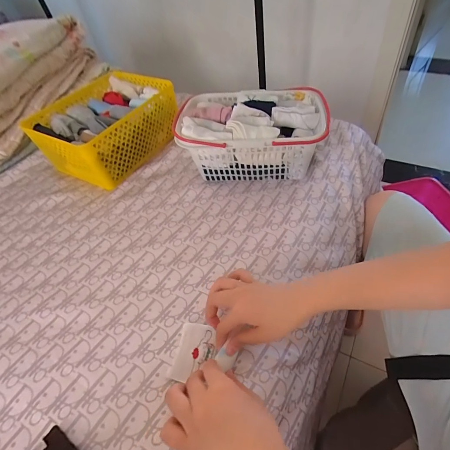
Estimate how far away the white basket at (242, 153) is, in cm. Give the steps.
Endpoints: (173, 137), (330, 127)
Physical size ≈ 32.5 cm
Size in pixels = √((330 − 173)² + (137 − 127)²) = 157 px
Focal length ≈ 280 px
Distance = focal length × physical size ÷ size in pixels = 280 × 32.5 ÷ 157 = 58.0 cm
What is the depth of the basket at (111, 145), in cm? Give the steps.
Endpoints: (46, 157), (173, 85)
Physical size ≈ 34.3 cm
Size in pixels = √((173 − 46)² + (157 − 85)²) = 146 px
Distance = focal length × physical size ÷ size in pixels = 280 × 34.3 ÷ 146 = 65.8 cm
